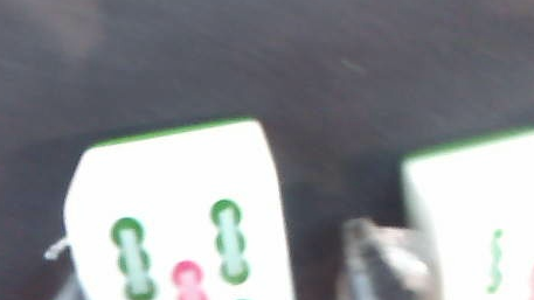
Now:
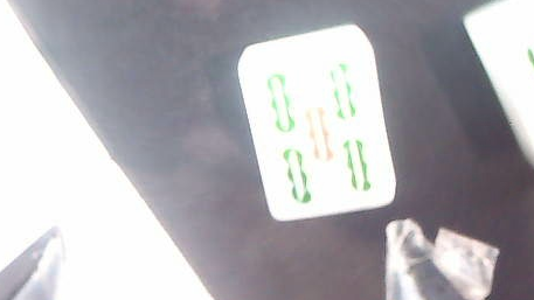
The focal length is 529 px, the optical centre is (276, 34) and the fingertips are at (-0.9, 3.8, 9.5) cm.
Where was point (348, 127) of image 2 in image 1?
[237, 294]
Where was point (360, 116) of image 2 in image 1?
[255, 280]
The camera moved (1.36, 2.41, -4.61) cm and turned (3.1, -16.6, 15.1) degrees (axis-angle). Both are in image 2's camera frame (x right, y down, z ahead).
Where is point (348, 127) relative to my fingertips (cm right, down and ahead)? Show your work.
Match in image 1: (237, 294)
Lens distortion: small
With the camera's turn undone = (237, 294) rotated by (-3.1, 16.6, -15.1) degrees = (471, 322)
Disparity in y = 322 - 127 = 195 px
Pixels from centre = 322 - 34 = 288 px
Depth = (focal length * move down - pixels from centre * move ahead) / disparity = (529 * 2.41 - 288 * (-4.61)) / 195 = (1274.89 - (-1327.68)) / 195 = 2602.57 / 195 = 13.3 cm
Right of the camera = (x - centre x) * depth / focal length = (348 - 276) * 13.3 / 529 = 1.8 cm
Down from the camera = (y - centre y) * depth / focal length = (127 - 34) * 13.3 / 529 = 2.3 cm
From the fingertips = (right, down, depth) - fingertips = (1.8, 2.3, 13.3) - (-0.9, 3.8, 9.5) = (2.7, -1.5, 3.8) cm
Is that point where the fingertips would close? no
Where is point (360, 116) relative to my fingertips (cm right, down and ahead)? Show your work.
Match in image 1: (255, 280)
Lens distortion: small
With the camera's turn undone = (255, 280) rotated by (-3.1, 16.6, -15.1) degrees = (486, 305)
Disparity in y = 305 - 116 = 189 px
Pixels from centre = 305 - 34 = 271 px
Depth = (focal length * move down - pixels from centre * move ahead) / disparity = (529 * 2.41 - 271 * (-4.61)) / 189 = (1274.89 - (-1249.31)) / 189 = 2524.2 / 189 = 13.4 cm
Right of the camera = (x - centre x) * depth / focal length = (360 - 276) * 13.4 / 529 = 2.1 cm
Down from the camera = (y - centre y) * depth / focal length = (116 - 34) * 13.4 / 529 = 2.1 cm
From the fingertips = (right, down, depth) - fingertips = (2.1, 2.1, 13.4) - (-0.9, 3.8, 9.5) = (3.0, -1.7, 3.9) cm
Is that point where the fingertips would close? no
